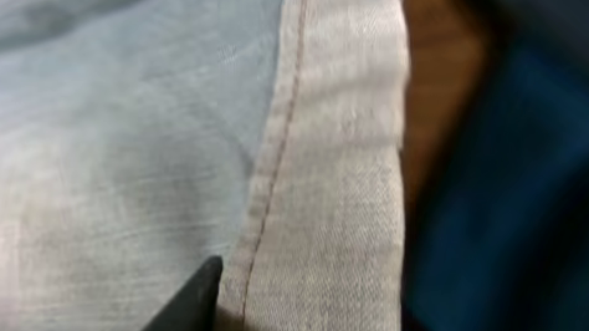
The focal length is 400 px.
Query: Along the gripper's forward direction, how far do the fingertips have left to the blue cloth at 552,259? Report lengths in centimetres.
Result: 0.7
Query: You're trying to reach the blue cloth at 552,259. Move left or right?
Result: right
